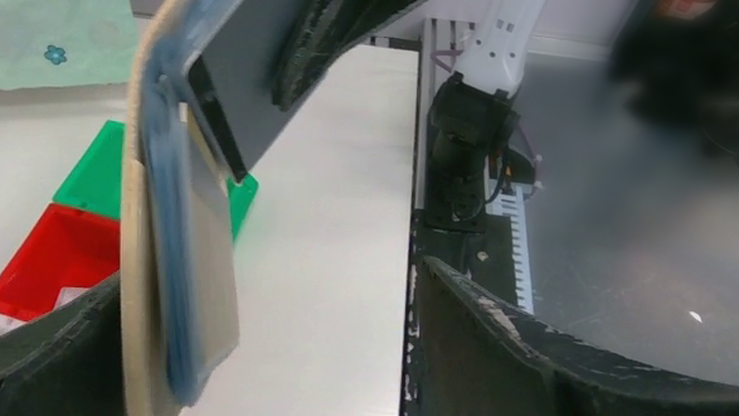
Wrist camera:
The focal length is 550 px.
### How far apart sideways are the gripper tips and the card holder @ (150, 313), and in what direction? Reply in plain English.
Maybe 2.5 cm left.

